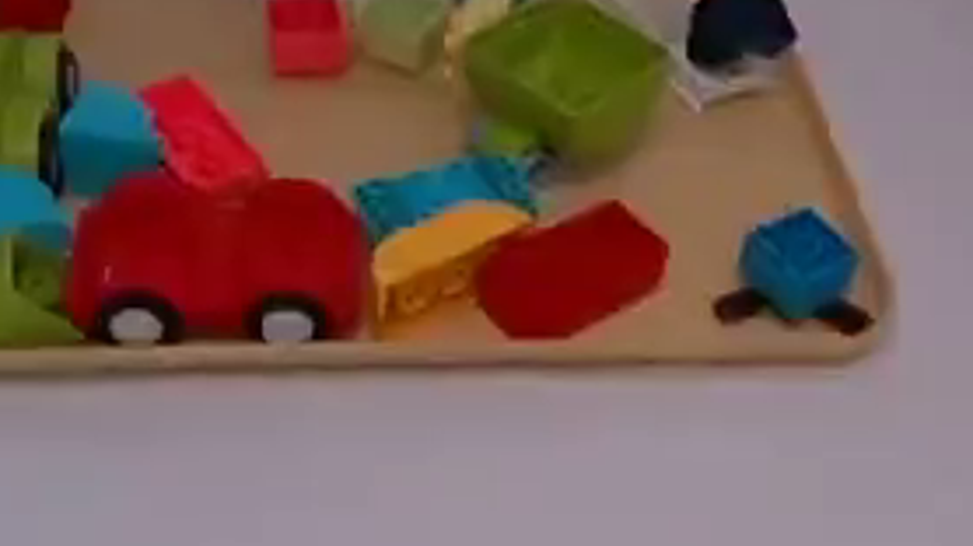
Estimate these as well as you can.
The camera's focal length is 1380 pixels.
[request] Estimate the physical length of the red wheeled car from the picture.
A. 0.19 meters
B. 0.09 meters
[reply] B.
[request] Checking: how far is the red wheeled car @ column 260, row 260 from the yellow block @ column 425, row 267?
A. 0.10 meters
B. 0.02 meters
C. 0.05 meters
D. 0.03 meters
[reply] C.
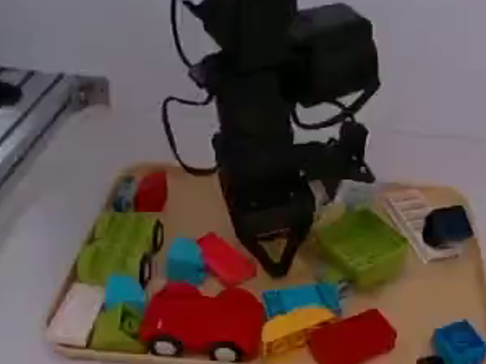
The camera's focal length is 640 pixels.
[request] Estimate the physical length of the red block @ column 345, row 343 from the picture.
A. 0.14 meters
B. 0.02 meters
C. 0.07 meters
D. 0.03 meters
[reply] C.
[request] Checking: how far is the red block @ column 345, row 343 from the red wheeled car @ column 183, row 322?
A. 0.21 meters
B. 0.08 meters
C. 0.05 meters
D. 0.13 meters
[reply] D.
